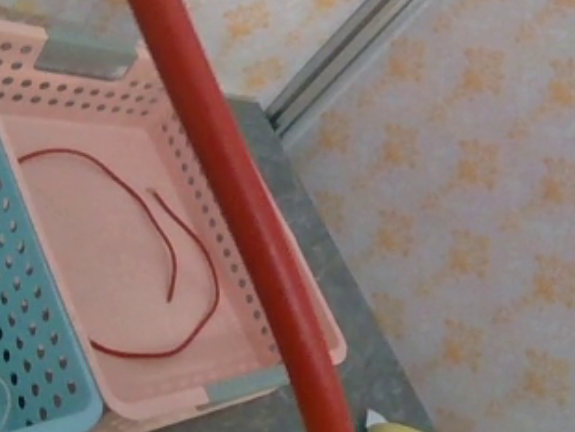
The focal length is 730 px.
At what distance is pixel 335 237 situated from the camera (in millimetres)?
856

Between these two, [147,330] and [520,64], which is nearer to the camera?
[147,330]

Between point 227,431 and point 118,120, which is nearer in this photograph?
point 227,431

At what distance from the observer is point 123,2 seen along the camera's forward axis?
2.109ft

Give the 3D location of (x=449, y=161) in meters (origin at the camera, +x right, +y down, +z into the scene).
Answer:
(0.170, -0.058, 0.754)

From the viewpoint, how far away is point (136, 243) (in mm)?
591

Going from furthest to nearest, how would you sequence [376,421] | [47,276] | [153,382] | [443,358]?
[443,358] > [376,421] > [153,382] > [47,276]

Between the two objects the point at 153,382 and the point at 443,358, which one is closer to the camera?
the point at 153,382

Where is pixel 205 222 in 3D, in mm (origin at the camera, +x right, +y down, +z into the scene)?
(-68, 5, 636)

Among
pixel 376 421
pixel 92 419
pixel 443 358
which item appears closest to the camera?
pixel 92 419

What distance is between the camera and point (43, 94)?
1.921ft

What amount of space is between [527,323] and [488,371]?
0.067 metres

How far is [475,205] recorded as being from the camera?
735 millimetres

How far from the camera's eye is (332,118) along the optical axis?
85.8cm

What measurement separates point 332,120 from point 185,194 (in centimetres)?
26.8

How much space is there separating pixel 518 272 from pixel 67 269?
16.43 inches

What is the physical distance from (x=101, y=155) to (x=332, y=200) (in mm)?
314

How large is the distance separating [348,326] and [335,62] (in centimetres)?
30.2

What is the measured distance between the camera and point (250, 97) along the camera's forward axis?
84.8 cm

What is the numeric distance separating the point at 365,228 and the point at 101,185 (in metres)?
0.327

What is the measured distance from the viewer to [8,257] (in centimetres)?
44.9

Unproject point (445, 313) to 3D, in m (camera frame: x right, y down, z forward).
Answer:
(0.167, 0.102, 0.760)

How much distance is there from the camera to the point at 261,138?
808 mm
